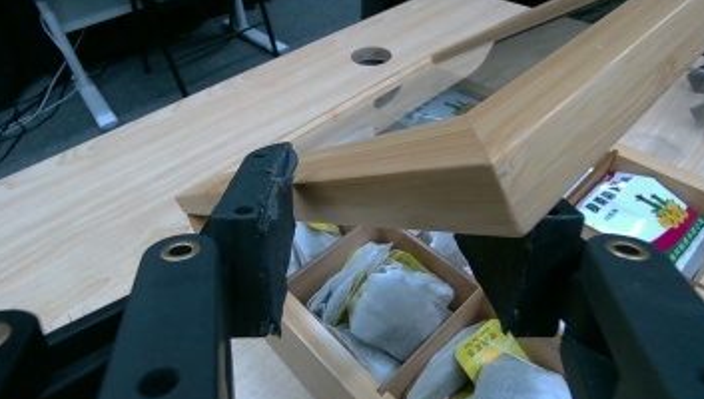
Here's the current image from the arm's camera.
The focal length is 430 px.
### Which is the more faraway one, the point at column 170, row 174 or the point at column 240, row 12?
It's the point at column 240, row 12.

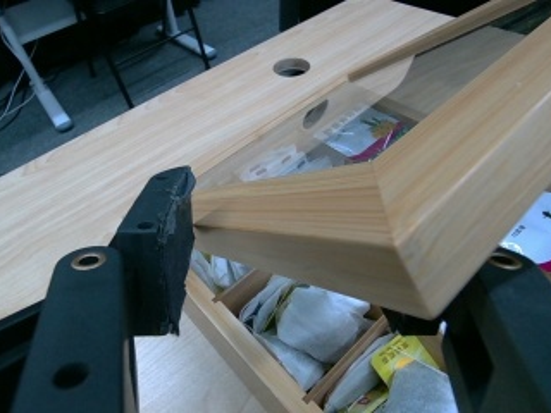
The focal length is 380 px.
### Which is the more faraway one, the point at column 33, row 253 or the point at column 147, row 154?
It's the point at column 147, row 154.

